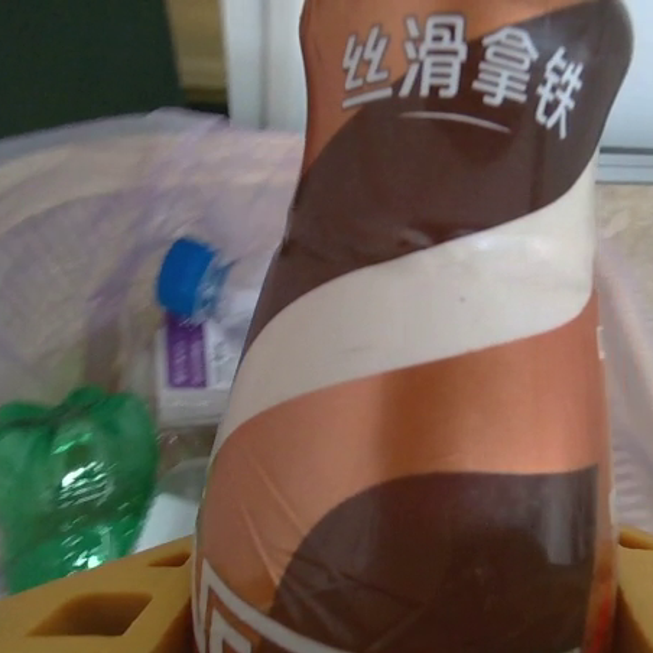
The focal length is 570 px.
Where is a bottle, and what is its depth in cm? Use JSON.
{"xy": [406, 533], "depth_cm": 5.1}
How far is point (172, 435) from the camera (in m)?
0.24
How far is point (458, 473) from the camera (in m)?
0.05
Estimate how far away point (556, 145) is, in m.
0.06
